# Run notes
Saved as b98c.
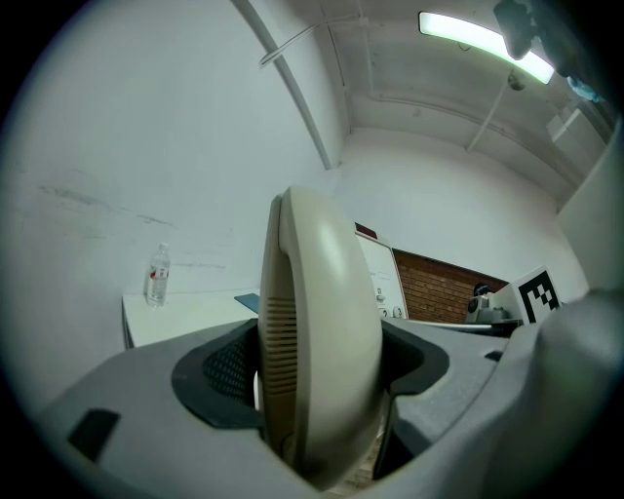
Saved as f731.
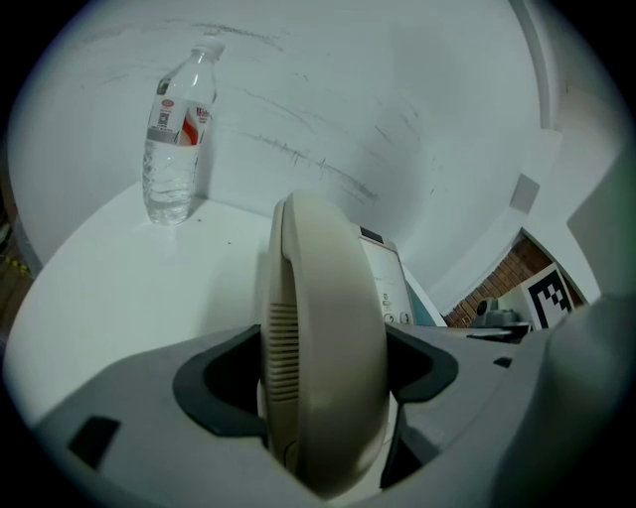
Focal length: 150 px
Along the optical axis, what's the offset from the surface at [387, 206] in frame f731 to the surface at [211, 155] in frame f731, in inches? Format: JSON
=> {"value_in": -6.5}
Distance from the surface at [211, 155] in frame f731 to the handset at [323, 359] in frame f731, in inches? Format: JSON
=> {"value_in": 12.0}
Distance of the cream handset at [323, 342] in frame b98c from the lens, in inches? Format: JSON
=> {"value_in": 2.1}
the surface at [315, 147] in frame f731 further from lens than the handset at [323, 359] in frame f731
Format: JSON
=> {"value": true}
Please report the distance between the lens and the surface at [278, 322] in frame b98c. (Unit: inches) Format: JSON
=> {"value_in": 3.2}
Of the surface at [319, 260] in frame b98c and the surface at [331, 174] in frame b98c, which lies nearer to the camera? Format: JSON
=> {"value": "surface at [319, 260] in frame b98c"}
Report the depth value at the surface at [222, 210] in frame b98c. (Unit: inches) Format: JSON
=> {"value_in": 25.3}
